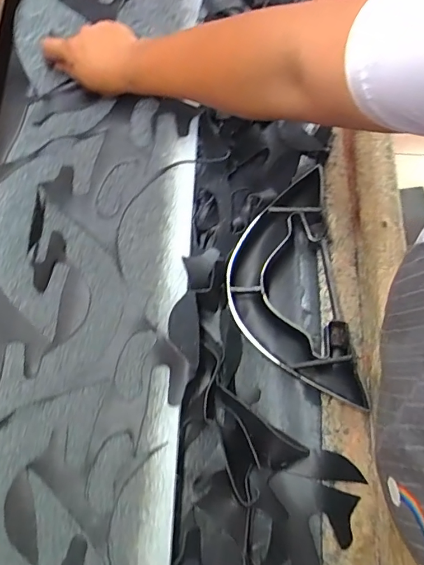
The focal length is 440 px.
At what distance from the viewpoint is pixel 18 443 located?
0.423 meters

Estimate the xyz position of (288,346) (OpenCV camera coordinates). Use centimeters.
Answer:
(8.1, 6.9, 47.6)

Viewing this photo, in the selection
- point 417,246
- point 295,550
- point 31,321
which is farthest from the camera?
point 31,321

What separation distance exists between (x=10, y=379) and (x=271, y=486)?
282mm

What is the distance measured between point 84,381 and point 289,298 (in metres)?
0.237

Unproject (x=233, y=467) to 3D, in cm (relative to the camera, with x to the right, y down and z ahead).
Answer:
(2.1, 18.2, 43.8)

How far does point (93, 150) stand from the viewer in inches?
20.71

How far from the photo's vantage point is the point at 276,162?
1.829ft

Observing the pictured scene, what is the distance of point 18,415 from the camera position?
428 mm

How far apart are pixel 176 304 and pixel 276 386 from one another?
0.137m

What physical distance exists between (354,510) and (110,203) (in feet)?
1.332

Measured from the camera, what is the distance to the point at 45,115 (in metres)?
0.538

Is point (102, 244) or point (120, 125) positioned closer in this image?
point (102, 244)

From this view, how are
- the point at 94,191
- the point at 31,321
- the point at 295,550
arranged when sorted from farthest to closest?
the point at 94,191 > the point at 31,321 > the point at 295,550

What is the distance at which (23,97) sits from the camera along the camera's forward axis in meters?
0.544

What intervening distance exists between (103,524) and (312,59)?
0.440m

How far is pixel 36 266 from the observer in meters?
0.464

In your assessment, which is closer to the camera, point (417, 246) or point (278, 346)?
point (417, 246)

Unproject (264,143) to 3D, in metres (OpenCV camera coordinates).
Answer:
(0.066, -0.175, 0.562)

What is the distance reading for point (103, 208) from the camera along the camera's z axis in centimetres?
50.3

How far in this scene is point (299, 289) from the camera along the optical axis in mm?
498

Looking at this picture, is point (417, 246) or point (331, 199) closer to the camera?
point (417, 246)

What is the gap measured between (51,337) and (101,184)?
0.184 m
